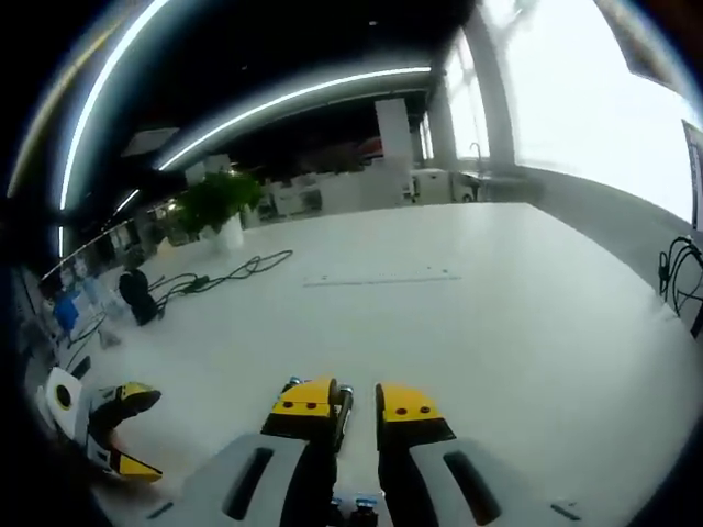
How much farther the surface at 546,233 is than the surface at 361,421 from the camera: 0.316 m.
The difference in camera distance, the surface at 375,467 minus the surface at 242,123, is -3.305 m.
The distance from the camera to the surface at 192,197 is 0.618 m.
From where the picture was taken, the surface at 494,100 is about 1.435 m away.
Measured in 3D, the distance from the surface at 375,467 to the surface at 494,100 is 2.447 m.
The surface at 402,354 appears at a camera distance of 0.249 m.
